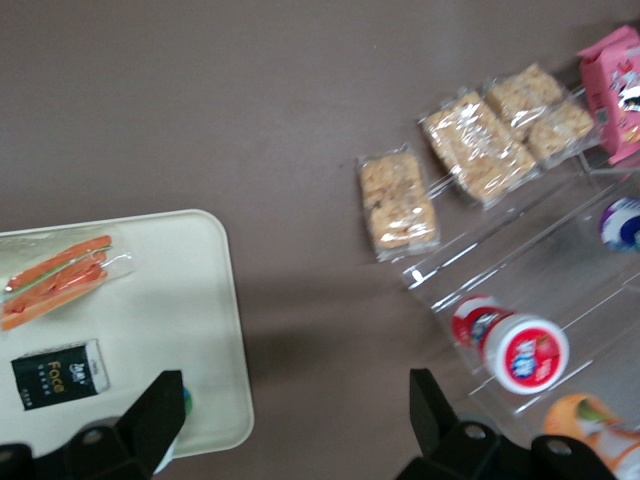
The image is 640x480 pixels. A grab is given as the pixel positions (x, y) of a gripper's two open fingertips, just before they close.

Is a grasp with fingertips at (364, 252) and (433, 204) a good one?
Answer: Yes

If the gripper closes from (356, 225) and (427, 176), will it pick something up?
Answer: Yes

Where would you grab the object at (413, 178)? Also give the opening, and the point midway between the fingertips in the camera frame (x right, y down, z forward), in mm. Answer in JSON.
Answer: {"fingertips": [[353, 208], [433, 195]], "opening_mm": 86, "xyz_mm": [72, -40, 400]}

